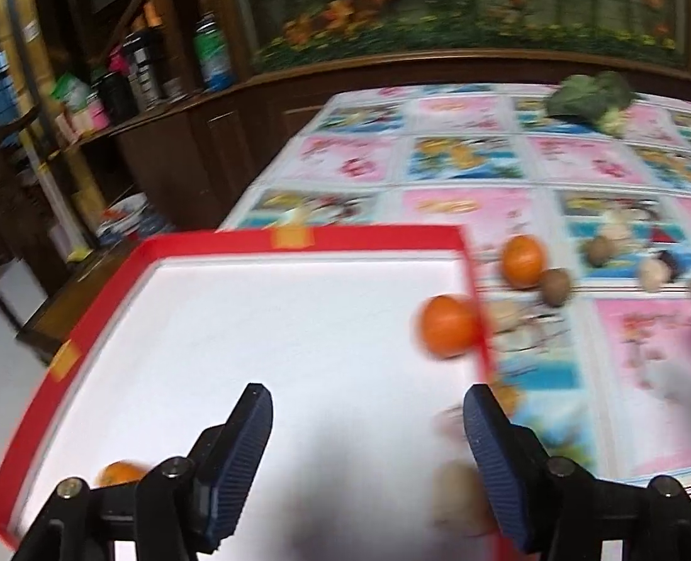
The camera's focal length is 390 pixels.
- Checking: how far is the spot at pixel 522,163 from my camera right now? A rough figure will do. Write numbers in words.
- Thirty-seven centimetres
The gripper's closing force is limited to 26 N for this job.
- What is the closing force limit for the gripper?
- 26 N
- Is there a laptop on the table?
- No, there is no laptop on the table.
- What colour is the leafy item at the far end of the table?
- Green
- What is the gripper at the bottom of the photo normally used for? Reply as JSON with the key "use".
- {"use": "grasping and moving objects"}
